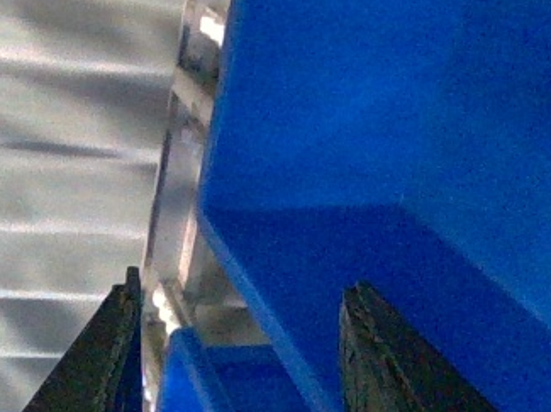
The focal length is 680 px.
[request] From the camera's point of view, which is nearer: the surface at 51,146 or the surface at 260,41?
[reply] Should be the surface at 260,41.
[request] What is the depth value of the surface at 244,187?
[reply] I'd estimate 504mm.
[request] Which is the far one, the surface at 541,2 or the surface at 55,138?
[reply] The surface at 55,138, by depth.
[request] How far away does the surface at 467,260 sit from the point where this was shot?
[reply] Looks like 491mm.
